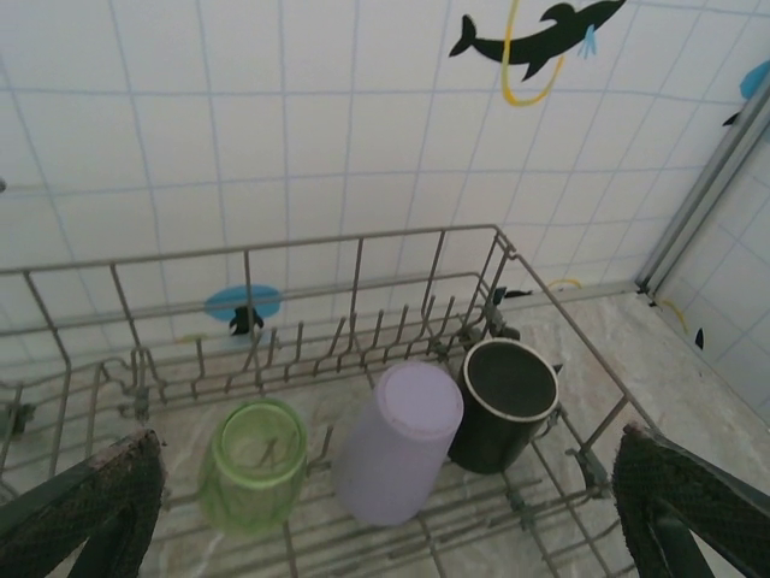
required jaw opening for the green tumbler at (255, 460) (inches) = 2.8
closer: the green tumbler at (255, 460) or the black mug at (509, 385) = green tumbler
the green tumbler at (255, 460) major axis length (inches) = 4.2
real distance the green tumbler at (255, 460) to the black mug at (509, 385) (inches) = 7.8
